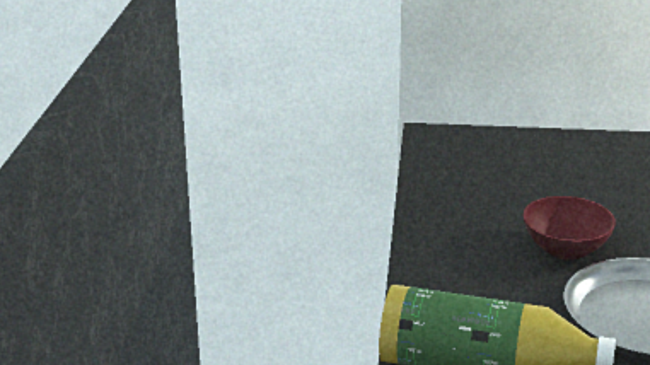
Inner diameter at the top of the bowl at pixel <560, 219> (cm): 8 cm
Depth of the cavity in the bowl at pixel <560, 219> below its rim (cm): 3 cm
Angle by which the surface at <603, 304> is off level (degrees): 0°
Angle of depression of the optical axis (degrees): 28°
